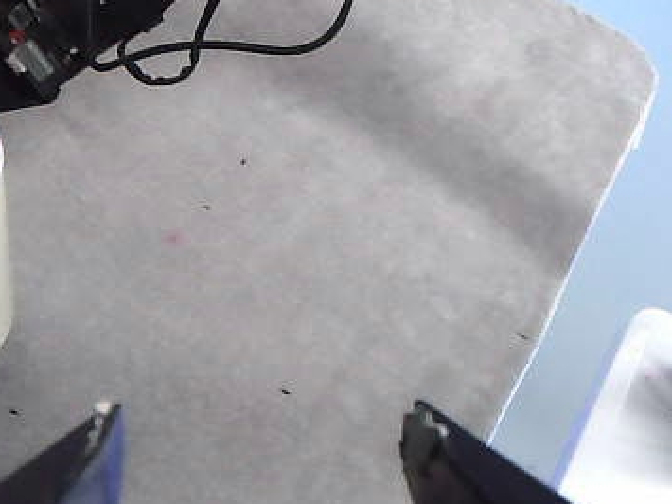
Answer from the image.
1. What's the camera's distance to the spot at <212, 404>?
533 millimetres
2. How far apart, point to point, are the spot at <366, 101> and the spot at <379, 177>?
79 millimetres
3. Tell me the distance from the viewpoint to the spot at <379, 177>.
673 millimetres
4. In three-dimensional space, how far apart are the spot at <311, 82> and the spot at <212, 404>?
302 millimetres
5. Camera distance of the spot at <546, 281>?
655 millimetres
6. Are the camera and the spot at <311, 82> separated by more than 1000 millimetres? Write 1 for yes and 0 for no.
0
